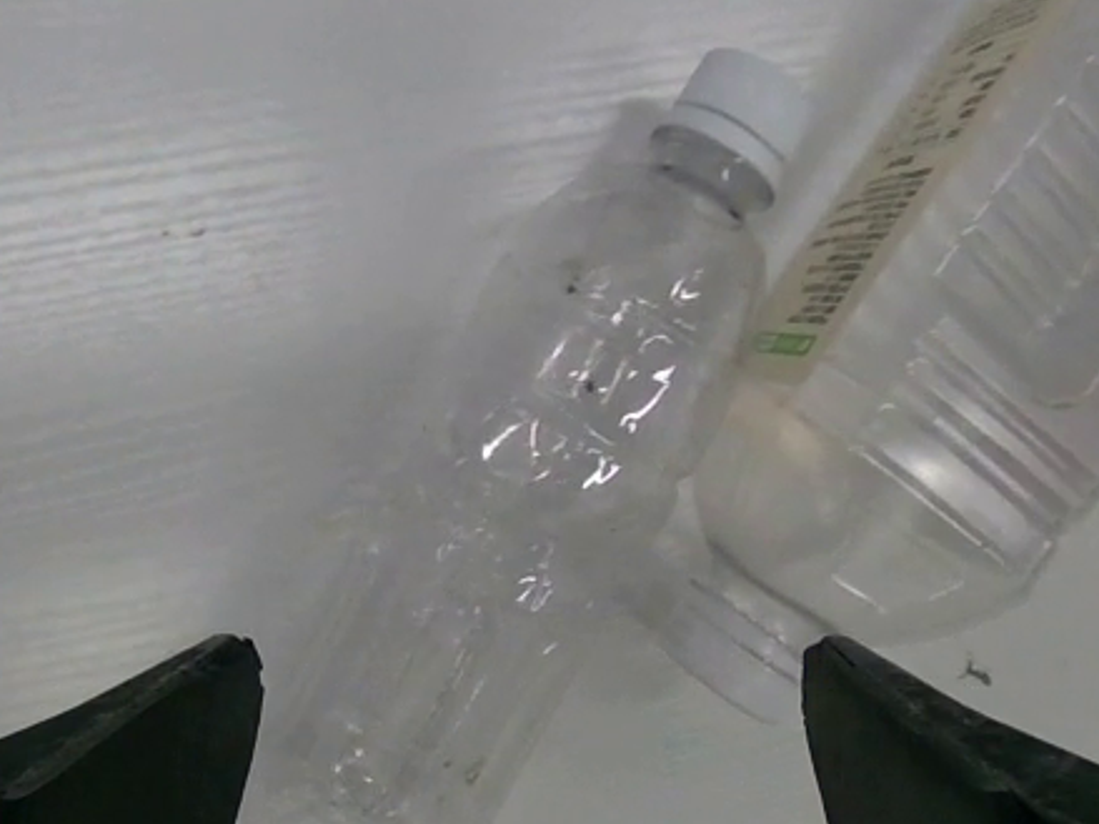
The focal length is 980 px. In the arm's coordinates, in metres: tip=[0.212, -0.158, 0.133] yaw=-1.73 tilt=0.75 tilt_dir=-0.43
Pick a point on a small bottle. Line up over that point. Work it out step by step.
Small bottle: pixel (514, 479)
Going straight down, the gripper lands at: (442, 532)
Error right in the picture ≈ 0.018 m
Error up in the picture ≈ 0.014 m
Picture right, in the arm's axes = (cos(yaw), sin(yaw)) = (cos(-1.73), sin(-1.73)) = (-0.159, -0.987)
Picture up, in the arm's axes = (-sin(yaw), cos(yaw)) = (0.987, -0.159)
Move = error right * picture right + error up * picture up = 0.018 * (-0.159, -0.987) + 0.014 * (0.987, -0.159) = (0.011, -0.020) m
Target = tip + move = (0.212, -0.158) + (0.011, -0.020) = (0.223, -0.178) m
Distance to move = sqrt(0.011^2 + (-0.020)^2) = 0.023 m
Lined up to begin with (within 0.02 m)? 0.023 >= 0.02, so no
